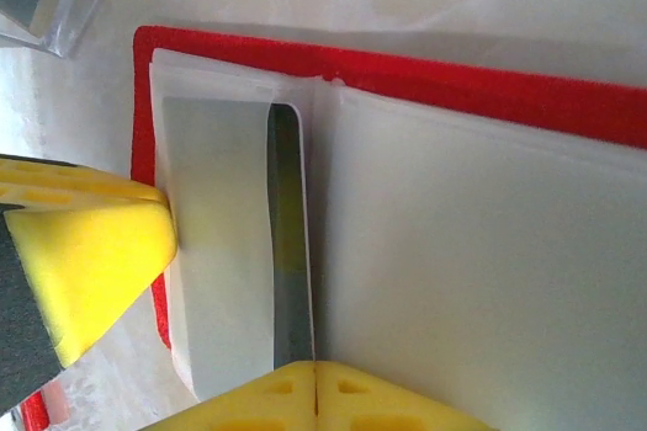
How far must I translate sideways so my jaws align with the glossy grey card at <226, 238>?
Left: 2.2 centimetres
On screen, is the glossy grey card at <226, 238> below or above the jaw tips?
Above
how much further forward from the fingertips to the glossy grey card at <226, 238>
3.8 centimetres
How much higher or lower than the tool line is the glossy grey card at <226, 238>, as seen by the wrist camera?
Up: 1.1 centimetres
